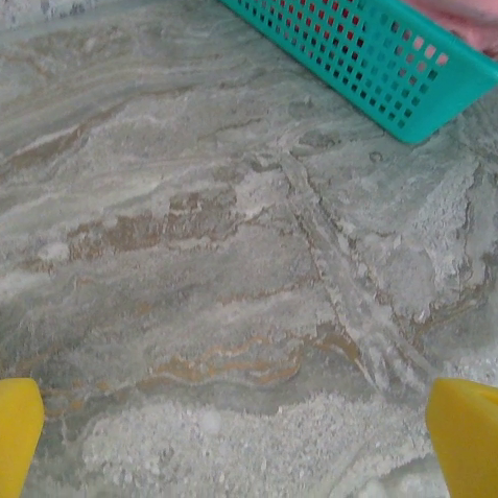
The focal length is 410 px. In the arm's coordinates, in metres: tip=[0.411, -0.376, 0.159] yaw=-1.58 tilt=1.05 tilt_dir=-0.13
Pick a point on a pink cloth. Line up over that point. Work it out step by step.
Pink cloth: pixel (495, 25)
Spot straight below the gripper: (180, 467)
Error right in the image ≈ 0.225 m
Error up in the image ≈ 0.311 m
Image right, in the arm's axes = (cos(yaw), sin(yaw)) = (cos(-1.58), sin(-1.58)) = (-0.009, -1.000)
Image up, in the arm's axes = (-sin(yaw), cos(yaw)) = (1.000, -0.009)
Move = error right × image right + error up × image up = 0.225 × (-0.009, -1.000) + 0.311 × (1.000, -0.009) = (0.309, -0.228) m
Goal = tip + move = (0.411, -0.376) + (0.309, -0.228) = (0.720, -0.604) m
Length of the move = √(0.309² + (-0.228)²) = 0.384 m
Lined up already (within 0.02 m)? 0.384 ≥ 0.02, so no
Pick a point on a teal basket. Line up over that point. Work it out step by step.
Teal basket: pixel (404, 70)
Spot straight below the gripper: (180, 467)
Error right in the image ≈ 0.153 m
Error up in the image ≈ 0.274 m
Image right, in the arm's axes = (cos(yaw), sin(yaw)) = (cos(-1.58), sin(-1.58)) = (-0.009, -1.000)
Image up, in the arm's axes = (-sin(yaw), cos(yaw)) = (1.000, -0.009)
Move = error right × image right + error up × image up = 0.153 × (-0.009, -1.000) + 0.274 × (1.000, -0.009) = (0.273, -0.155) m
Goal = tip + move = (0.411, -0.376) + (0.273, -0.155) = (0.684, -0.531) m
Length of the move = √(0.273² + (-0.155)²) = 0.314 m
Lined up already (within 0.02 m)? 0.314 ≥ 0.02, so no
